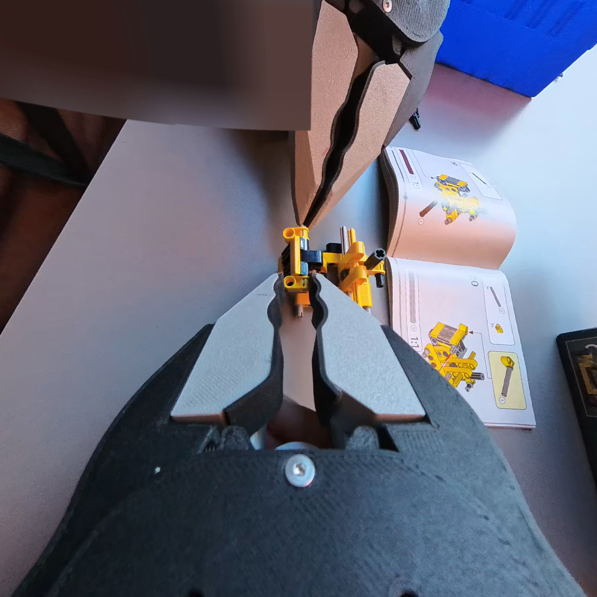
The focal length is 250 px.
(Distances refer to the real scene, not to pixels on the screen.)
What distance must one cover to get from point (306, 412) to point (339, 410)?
0.314ft

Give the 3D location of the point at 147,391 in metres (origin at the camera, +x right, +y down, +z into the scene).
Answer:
(-0.042, 0.026, 0.069)

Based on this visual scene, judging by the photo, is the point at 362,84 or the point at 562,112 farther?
the point at 562,112

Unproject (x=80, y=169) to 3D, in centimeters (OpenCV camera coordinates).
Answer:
(-17.1, -10.1, 19.7)

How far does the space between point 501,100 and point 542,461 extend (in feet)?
1.220

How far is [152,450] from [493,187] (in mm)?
290

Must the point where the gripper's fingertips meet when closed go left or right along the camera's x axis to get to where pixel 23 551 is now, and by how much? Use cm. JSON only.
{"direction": "left", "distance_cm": 12.9}

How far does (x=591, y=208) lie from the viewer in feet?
0.844

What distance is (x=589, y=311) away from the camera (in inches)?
8.46

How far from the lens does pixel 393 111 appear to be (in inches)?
5.83

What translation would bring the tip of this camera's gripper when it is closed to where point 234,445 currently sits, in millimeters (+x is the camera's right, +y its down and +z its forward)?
(-14, 47, -96)

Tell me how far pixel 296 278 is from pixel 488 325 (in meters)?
0.157

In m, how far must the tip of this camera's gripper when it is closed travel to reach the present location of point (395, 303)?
0.081

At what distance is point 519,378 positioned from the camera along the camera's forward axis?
0.182m

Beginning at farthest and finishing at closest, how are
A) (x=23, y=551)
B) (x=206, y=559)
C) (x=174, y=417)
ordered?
1. (x=23, y=551)
2. (x=174, y=417)
3. (x=206, y=559)

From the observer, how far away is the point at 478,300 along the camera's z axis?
0.196m

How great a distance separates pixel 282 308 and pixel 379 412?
0.386 ft

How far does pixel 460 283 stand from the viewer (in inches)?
7.81

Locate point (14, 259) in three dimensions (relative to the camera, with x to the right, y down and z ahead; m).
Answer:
(-0.209, -0.029, 0.185)

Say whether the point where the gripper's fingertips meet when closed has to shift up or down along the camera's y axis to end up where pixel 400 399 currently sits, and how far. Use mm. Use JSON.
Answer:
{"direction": "down", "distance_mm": 41}

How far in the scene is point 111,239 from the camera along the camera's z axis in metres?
0.172

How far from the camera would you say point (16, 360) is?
142mm

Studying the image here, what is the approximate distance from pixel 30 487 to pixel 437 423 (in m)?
0.191

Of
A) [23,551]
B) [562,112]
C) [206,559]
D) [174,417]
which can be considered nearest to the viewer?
[206,559]

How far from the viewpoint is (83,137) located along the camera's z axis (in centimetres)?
20.1

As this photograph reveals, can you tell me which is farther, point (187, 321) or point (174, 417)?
point (187, 321)

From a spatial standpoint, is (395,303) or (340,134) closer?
(340,134)
